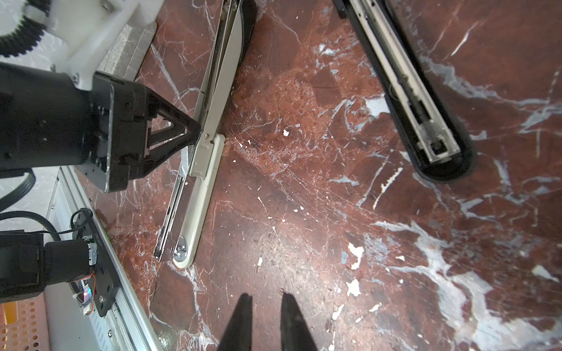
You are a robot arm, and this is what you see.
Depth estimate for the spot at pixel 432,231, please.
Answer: about 5.9 inches
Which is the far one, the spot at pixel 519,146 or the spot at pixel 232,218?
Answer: the spot at pixel 232,218
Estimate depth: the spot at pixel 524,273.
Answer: about 5.1 inches
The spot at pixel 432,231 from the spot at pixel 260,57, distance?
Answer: about 7.9 inches
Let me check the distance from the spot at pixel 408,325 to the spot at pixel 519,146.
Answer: about 4.5 inches
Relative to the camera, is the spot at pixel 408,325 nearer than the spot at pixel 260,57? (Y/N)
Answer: Y
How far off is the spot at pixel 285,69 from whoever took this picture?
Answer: about 8.4 inches
